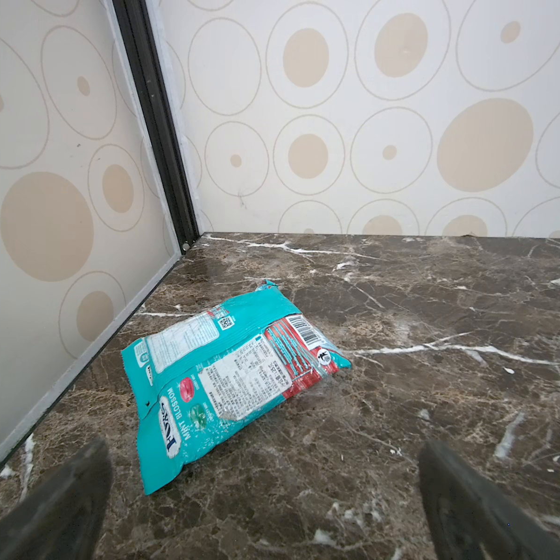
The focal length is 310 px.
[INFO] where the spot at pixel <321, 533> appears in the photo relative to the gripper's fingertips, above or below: below
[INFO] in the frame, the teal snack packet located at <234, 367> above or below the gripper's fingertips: above
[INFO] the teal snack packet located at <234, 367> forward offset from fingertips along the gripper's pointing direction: 13 cm
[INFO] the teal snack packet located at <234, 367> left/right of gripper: left
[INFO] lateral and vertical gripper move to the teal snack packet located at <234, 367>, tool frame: left 2 cm; down 8 cm
